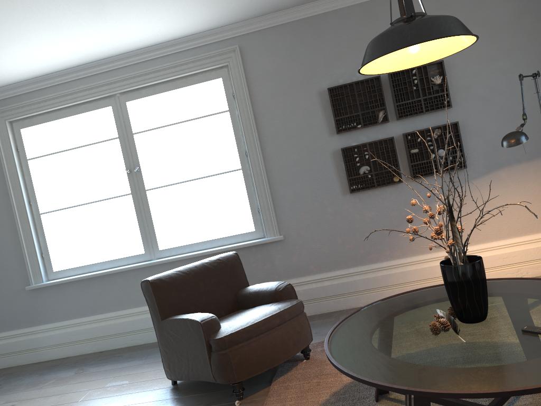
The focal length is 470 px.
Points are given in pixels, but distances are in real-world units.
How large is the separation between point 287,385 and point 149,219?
2304 millimetres

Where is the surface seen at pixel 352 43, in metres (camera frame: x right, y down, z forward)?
(0.73, -1.39, 4.15)

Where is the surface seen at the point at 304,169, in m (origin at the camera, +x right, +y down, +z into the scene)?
(0.31, -0.28, 4.28)

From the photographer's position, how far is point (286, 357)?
9.72 feet

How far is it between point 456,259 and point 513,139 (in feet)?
3.63

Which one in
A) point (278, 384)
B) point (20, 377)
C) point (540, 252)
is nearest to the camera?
point (278, 384)

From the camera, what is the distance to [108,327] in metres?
4.61

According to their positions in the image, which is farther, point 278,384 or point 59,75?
point 59,75

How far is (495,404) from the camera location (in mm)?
2094

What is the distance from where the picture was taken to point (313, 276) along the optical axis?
433 cm

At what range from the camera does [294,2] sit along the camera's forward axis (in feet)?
13.2

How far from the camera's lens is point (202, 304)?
3.42 m

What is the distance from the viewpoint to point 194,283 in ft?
11.3

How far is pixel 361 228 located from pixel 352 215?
0.47 feet

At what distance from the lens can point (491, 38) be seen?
157 inches

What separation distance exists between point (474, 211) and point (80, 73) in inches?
152

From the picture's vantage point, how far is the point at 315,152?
4.26 meters

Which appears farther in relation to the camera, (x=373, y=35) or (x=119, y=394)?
(x=373, y=35)

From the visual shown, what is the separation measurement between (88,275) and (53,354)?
0.92 metres

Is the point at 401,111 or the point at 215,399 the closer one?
the point at 215,399

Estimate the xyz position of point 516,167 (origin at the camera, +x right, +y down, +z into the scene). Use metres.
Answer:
(2.12, -0.28, 4.03)

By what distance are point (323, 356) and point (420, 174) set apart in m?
1.82

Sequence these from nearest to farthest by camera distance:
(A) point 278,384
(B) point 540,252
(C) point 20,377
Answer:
(A) point 278,384 → (B) point 540,252 → (C) point 20,377
